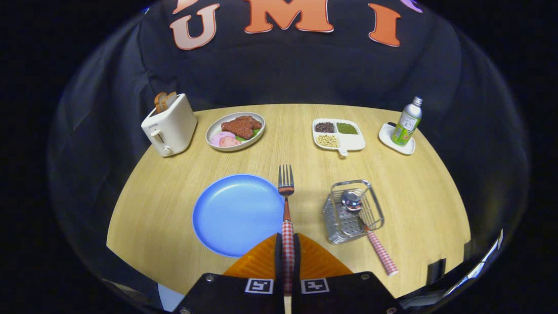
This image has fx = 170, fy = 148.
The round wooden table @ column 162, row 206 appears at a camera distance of 34.1cm.
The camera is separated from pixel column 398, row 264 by 18.7cm.
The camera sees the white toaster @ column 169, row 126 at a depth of 41.3cm.
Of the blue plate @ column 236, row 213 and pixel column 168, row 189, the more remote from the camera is pixel column 168, row 189.
